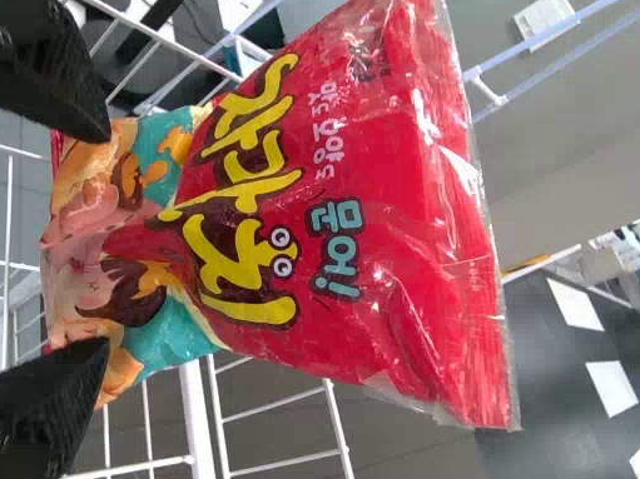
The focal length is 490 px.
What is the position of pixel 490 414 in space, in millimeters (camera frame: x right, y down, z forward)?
(49, 51, 145)

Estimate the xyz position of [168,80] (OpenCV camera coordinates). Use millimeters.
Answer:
(-583, -613, 1858)

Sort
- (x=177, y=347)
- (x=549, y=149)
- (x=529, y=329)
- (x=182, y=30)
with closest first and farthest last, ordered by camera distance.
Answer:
(x=177, y=347) → (x=549, y=149) → (x=182, y=30) → (x=529, y=329)

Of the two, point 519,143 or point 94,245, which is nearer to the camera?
point 94,245

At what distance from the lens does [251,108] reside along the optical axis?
0.194 metres

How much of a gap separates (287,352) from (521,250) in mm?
1693

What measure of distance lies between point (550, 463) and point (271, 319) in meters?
3.919

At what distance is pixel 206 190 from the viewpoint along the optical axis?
186 millimetres

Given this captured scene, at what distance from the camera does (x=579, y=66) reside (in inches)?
45.58

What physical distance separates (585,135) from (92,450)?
115.2cm

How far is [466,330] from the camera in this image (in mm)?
149

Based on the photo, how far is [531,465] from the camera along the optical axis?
3176 mm

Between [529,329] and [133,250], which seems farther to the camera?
[529,329]

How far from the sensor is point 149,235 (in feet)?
0.557

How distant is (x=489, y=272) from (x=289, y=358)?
71 mm

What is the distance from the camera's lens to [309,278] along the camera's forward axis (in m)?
0.151

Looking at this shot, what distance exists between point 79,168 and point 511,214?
1294 millimetres

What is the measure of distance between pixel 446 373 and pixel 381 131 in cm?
7.7

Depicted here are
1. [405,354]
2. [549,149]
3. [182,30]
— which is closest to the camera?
[405,354]

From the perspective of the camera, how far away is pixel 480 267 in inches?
6.29

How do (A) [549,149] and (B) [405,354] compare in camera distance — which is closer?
(B) [405,354]

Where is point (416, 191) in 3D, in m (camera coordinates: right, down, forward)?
(0.029, -0.015, 0.153)

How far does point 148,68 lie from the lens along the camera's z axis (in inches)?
70.41
